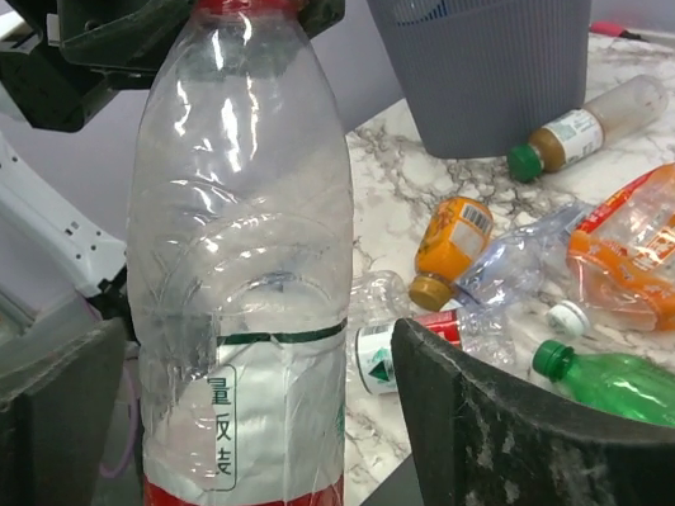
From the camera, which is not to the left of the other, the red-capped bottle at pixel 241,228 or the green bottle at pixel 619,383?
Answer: the green bottle
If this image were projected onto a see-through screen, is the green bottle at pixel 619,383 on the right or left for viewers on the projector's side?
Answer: right
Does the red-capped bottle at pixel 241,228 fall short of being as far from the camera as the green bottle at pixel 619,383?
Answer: yes
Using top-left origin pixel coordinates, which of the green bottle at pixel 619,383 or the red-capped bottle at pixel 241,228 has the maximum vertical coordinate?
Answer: the green bottle
